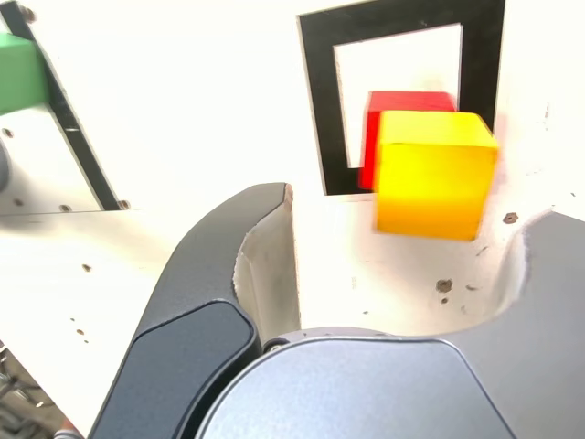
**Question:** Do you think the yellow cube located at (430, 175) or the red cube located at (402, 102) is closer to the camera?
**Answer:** the yellow cube

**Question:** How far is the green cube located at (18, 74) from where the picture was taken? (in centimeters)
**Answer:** 22.5 centimetres

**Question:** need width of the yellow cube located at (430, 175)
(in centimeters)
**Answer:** 4.0 centimetres

